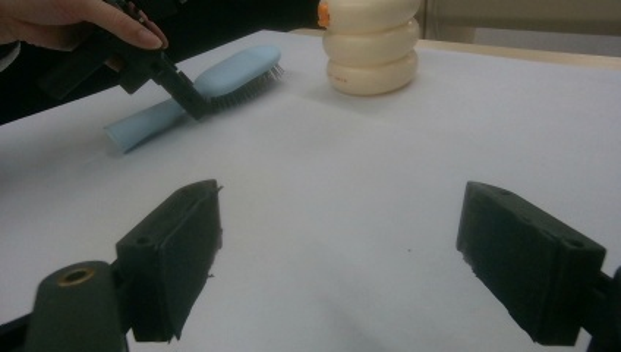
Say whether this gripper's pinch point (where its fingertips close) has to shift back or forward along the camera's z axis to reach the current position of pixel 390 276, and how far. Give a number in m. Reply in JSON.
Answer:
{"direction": "forward", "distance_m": 0.058}

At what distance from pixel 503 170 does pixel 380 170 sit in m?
0.09

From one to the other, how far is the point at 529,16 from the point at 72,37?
1718 millimetres

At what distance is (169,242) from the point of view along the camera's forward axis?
0.07m

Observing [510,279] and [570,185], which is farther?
[570,185]

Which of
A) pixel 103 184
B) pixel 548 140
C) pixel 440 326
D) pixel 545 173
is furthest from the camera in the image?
pixel 103 184

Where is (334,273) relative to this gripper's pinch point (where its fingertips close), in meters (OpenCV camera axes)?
(0.005, 0.048, 0.065)

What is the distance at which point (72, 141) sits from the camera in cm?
37.5

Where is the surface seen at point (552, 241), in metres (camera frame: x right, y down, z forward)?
(0.052, 0.014, 0.068)

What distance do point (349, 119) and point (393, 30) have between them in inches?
3.79

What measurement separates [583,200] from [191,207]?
0.23 m

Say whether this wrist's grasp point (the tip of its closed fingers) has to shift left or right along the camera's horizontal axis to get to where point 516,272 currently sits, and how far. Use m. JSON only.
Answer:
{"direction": "right", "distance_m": 0.042}

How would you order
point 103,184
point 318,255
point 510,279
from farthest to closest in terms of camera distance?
point 103,184 > point 318,255 > point 510,279

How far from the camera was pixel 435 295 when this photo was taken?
0.520 ft

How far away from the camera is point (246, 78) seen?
0.36 m

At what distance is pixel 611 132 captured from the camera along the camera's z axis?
0.789 feet

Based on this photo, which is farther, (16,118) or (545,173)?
(16,118)

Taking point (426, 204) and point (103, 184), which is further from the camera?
point (103, 184)

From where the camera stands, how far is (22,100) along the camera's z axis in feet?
1.63

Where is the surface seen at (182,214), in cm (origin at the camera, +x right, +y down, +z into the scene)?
(-3.0, 0.9, 7.5)

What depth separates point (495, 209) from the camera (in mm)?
85

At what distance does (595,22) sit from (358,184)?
1.63 meters

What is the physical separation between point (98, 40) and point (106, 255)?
0.656ft

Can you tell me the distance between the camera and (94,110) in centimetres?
44.4

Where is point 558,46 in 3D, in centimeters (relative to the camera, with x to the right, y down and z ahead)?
(109.9, -57.2, 139.7)

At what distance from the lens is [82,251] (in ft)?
0.74

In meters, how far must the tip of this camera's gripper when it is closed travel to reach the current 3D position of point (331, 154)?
0.16
